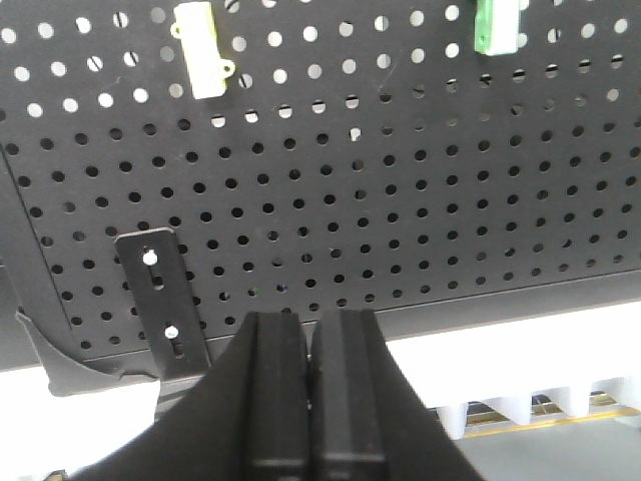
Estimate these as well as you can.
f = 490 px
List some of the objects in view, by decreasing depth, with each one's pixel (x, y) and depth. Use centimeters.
black metal bracket: [71, 377]; 27.8 cm
black metal bracket: [152, 264]; 25.3 cm
black perforated metal panel: [356, 153]; 24.0 cm
yellow plastic part: [207, 72]; 20.6 cm
green and white plastic part: [497, 21]; 20.5 cm
black metal bracket: [259, 413]; 7.8 cm

